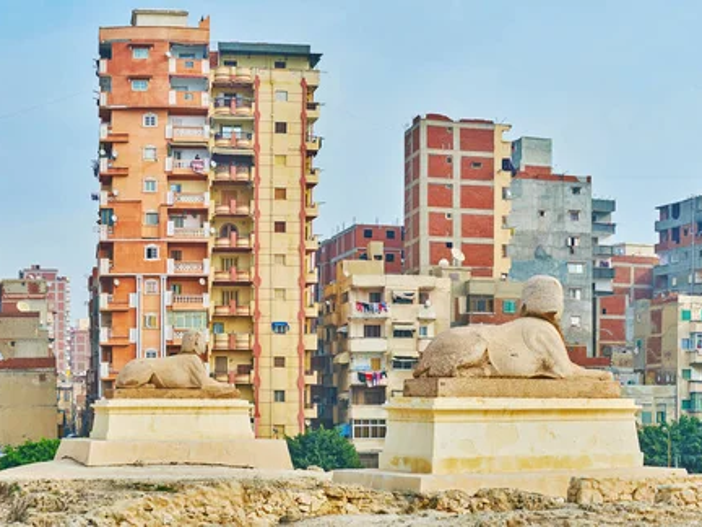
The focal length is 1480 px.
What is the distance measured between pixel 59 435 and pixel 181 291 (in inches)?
459

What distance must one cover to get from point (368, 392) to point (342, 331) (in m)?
3.40

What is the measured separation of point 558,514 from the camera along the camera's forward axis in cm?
1472

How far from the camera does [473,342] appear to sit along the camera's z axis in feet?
59.4

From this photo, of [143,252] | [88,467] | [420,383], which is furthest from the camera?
[143,252]

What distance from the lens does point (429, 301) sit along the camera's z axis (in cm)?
6949

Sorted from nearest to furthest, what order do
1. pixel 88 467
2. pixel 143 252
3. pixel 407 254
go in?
pixel 88 467 < pixel 143 252 < pixel 407 254

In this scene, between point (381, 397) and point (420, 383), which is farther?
point (381, 397)

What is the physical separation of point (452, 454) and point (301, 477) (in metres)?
7.22

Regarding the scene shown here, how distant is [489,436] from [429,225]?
57.6m

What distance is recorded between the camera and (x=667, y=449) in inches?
2687

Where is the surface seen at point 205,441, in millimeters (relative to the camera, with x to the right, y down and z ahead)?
(-2875, 3519, 29293)

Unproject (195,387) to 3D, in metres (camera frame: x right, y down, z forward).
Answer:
(-3.12, 2.50, 29.77)

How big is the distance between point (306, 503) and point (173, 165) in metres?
49.6

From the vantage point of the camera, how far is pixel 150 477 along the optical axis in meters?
24.8

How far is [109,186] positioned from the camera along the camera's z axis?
67201 mm

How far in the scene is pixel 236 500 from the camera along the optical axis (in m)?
18.9

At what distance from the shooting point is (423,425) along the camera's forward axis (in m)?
17.5

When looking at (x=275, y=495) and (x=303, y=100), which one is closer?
(x=275, y=495)

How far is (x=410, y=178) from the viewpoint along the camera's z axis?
7682 cm

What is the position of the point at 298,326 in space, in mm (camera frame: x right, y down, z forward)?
(-2395, 2839, 67091)

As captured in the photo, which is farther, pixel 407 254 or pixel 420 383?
pixel 407 254

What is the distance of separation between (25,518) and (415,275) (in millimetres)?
54896
